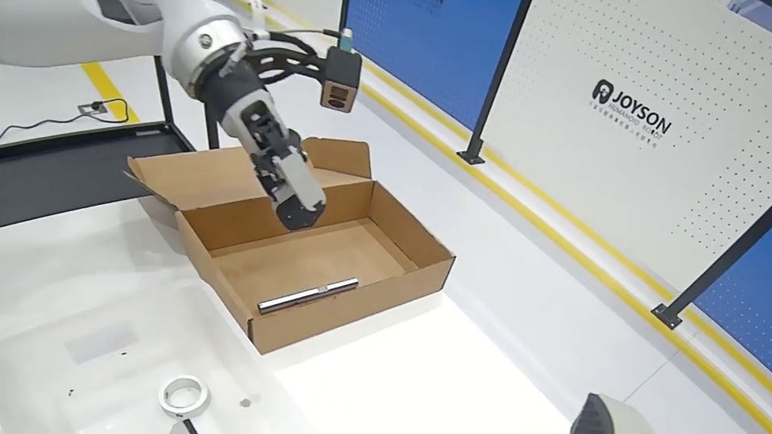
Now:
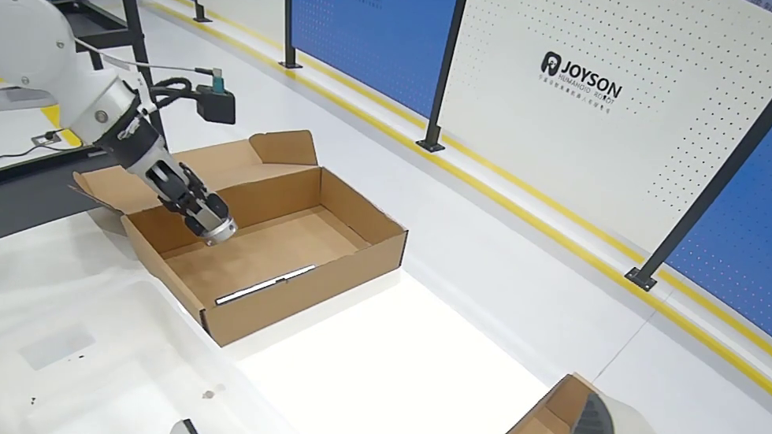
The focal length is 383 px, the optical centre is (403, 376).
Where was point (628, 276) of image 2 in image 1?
[654, 312]
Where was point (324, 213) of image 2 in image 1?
[370, 226]
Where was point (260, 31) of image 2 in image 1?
[314, 26]
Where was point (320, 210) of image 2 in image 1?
[367, 223]
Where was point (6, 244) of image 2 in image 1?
[56, 224]
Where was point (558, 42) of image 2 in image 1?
[612, 71]
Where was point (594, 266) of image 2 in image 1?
[621, 298]
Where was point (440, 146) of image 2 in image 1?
[481, 159]
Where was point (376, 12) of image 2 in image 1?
[433, 19]
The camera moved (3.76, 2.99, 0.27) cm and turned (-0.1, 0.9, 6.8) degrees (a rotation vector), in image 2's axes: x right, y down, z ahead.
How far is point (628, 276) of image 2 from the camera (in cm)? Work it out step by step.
Match in image 1: (654, 312)
Lens distortion: small
Corrected for the turn = (654, 312) rotated by (0.1, -0.9, -6.8) degrees = (636, 283)
Parallax in x = 636 − 628 = 8 px, too small to triangulate
Depth by eye ≈ 156.5 cm
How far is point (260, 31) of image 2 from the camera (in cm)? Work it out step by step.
Match in image 1: (314, 26)
Lens distortion: too large to triangulate
Depth by eye ≈ 223.9 cm
